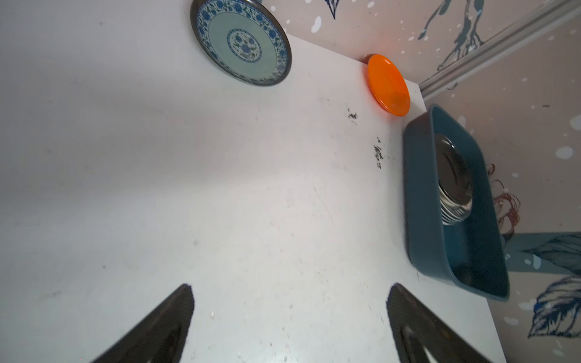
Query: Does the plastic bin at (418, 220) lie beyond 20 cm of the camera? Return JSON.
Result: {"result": true}
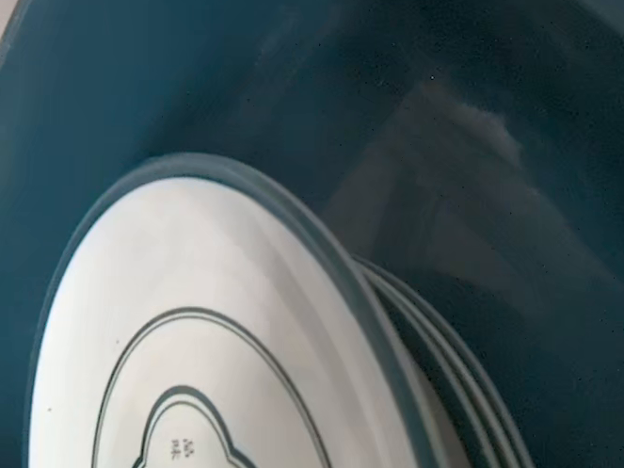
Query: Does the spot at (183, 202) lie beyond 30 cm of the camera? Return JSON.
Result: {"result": false}
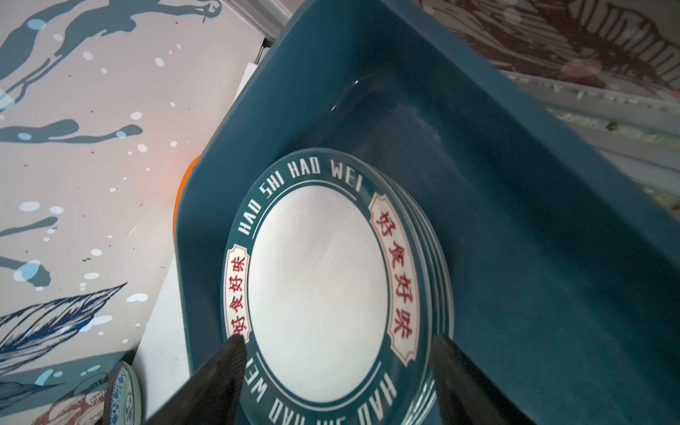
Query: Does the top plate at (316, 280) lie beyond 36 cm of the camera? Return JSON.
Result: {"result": false}
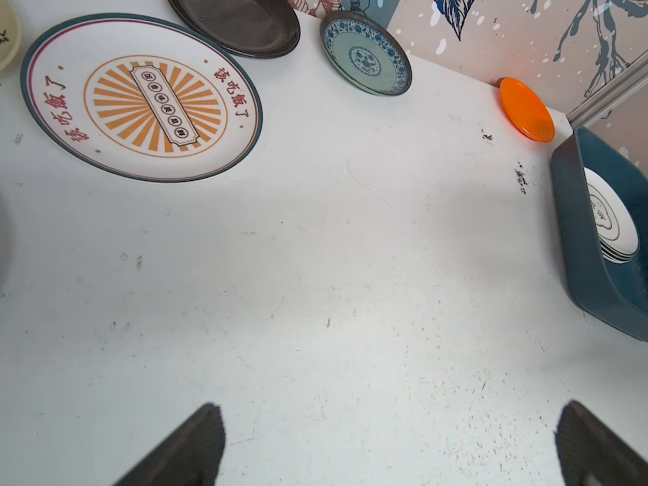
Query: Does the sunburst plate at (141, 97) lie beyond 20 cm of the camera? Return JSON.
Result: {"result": true}
